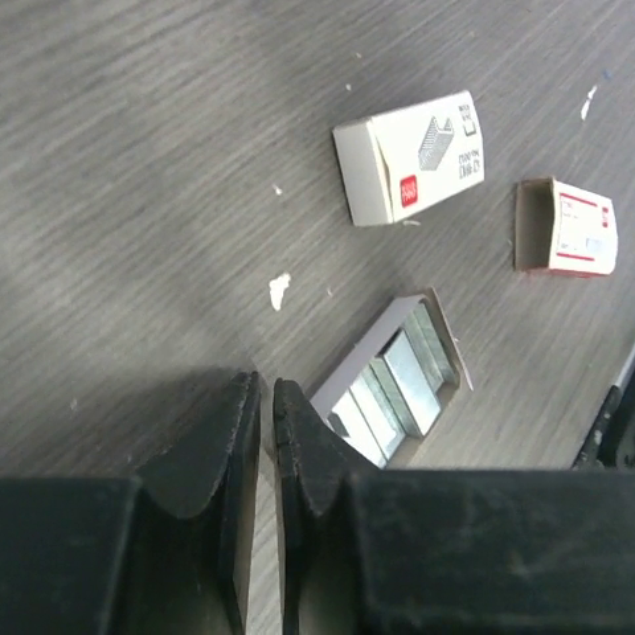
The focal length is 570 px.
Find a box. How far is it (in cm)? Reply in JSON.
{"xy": [410, 148], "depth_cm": 16.7}
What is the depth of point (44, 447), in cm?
11.9
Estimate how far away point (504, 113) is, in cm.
23.7
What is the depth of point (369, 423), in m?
0.17
